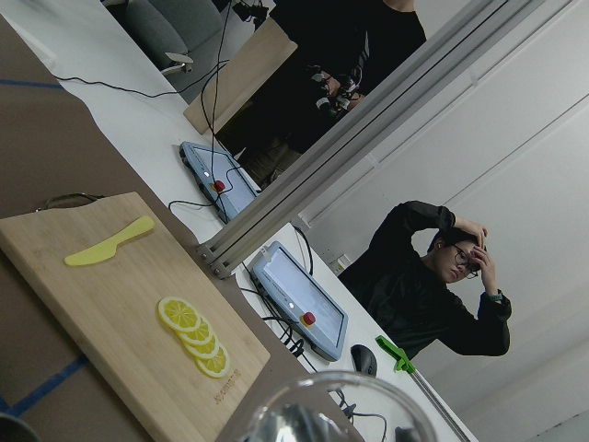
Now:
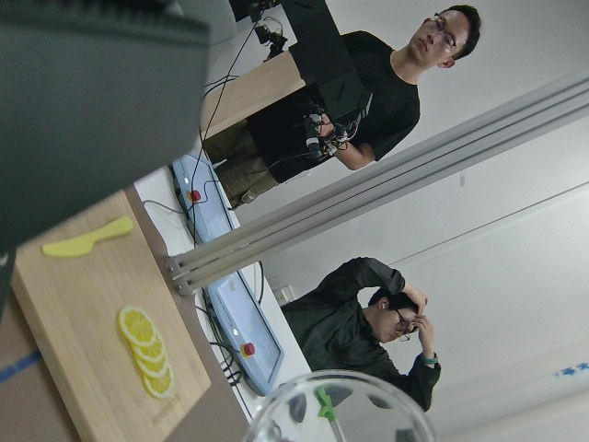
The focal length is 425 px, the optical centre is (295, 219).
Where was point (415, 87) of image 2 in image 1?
[413, 13]
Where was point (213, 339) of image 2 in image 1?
[269, 315]
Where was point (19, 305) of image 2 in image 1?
[56, 317]
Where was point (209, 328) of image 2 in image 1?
[262, 306]
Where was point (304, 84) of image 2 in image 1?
[296, 46]
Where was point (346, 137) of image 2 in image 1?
[354, 85]
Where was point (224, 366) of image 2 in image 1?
[285, 337]
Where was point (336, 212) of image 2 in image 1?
[346, 154]
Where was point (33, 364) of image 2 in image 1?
[81, 367]
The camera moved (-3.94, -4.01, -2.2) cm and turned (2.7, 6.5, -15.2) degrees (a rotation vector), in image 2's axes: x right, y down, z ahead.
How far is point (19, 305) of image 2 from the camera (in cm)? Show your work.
In image 1: (56, 317)
Lens distortion: small
With the camera's turn undone = (56, 317) rotated by (-2.7, -6.5, 15.2) degrees = (-37, 268)
Disparity in x = -37 - 19 = -56 px
Pixels from centre = -37 - 295 = -332 px
Depth = (focal length * move right - pixels from centre * move ahead) / disparity = (425 * (-3.94) - (-332) * (-2.2)) / (-56) = (-1674.5 - 730.4) / (-56) = -2404.9 / (-56) = 42.9 cm
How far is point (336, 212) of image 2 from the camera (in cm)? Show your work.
In image 1: (346, 154)
Lens distortion: small
With the camera's turn undone = (346, 154) rotated by (-2.7, -6.5, 15.2) degrees = (310, 184)
Disparity in y = 184 - 212 = -28 px
Pixels from centre = 184 - 219 = -35 px
Depth = (focal length * move down - pixels from centre * move ahead) / disparity = (425 * (-4.01) - (-35) * (-2.2)) / (-28) = (-1704.25 - 77) / (-28) = -1781.25 / (-28) = 63.6 cm
